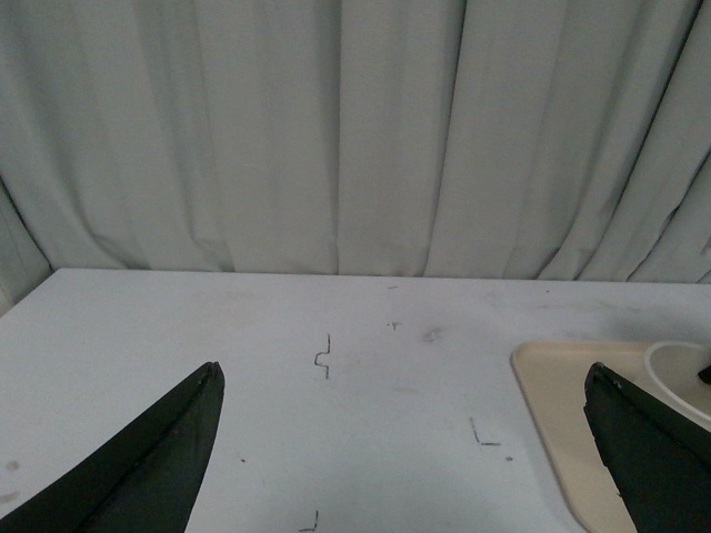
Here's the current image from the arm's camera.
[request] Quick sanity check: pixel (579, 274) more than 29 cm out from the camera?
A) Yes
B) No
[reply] A
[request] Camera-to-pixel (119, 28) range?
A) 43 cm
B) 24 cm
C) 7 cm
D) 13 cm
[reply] A
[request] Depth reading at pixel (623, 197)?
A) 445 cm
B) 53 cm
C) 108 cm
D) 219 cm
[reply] B
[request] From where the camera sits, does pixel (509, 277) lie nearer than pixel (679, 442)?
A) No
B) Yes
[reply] A
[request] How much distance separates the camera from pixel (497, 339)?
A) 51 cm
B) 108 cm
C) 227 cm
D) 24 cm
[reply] A
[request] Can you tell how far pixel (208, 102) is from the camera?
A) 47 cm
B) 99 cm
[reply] A
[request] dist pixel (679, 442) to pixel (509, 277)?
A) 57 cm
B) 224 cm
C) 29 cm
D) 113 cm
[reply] A
